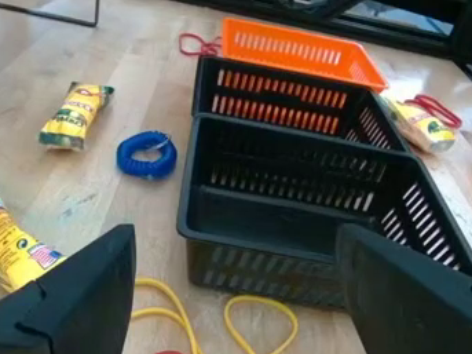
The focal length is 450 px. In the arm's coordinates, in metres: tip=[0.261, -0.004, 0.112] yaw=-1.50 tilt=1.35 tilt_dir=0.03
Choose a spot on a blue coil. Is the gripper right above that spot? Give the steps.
Blue coil: at (146, 154)
Going straight down, the gripper lands: below the picture
Gap right in the picture ≈ -0.025 m
Gap up in the picture ≈ 0.209 m
Picture right, in the arm's axes = (cos(yaw), sin(yaw)) = (cos(-1.50), sin(-1.50)) = (0.071, -0.997)
Picture up, in the arm's axes = (-sin(yaw), cos(yaw)) = (0.997, 0.071)
Move = gap right * picture right + gap up * picture up = -0.025 * (0.071, -0.997) + 0.209 * (0.997, 0.071) = (0.207, 0.040) m
New position = tip + move = (0.261, -0.004) + (0.207, 0.040) = (0.468, 0.036) m
Length of the move = sqrt(0.207^2 + 0.040^2) = 0.211 m
Lined up (within 0.02 m)? 0.211 >= 0.02, so no
